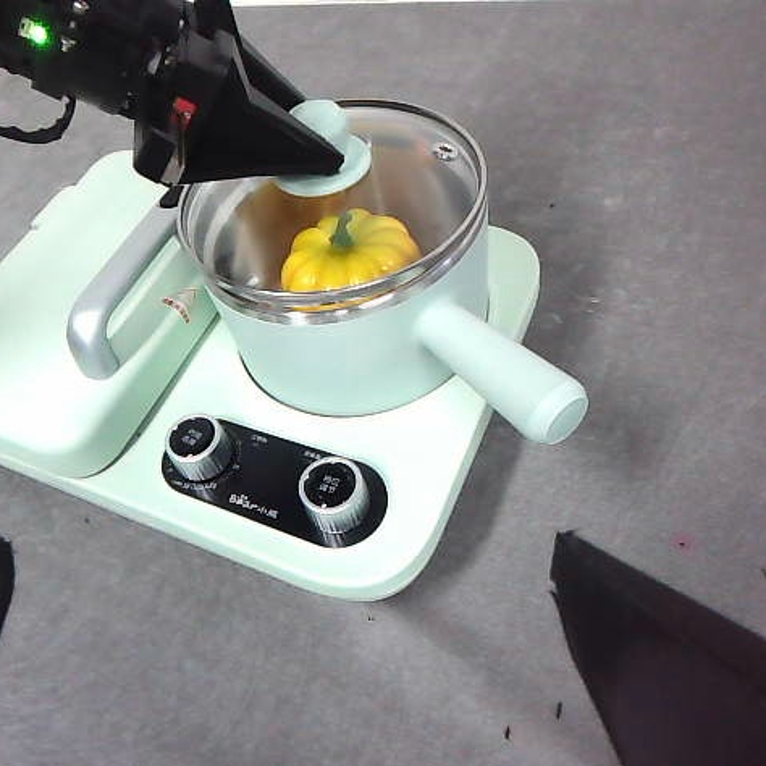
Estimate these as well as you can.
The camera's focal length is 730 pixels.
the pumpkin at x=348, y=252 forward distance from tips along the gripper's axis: 29.0 centimeters
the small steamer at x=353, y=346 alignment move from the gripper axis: right: 3.5 centimeters, then down: 3.9 centimeters
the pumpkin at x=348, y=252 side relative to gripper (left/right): right
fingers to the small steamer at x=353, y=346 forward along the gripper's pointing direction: 23.4 centimeters
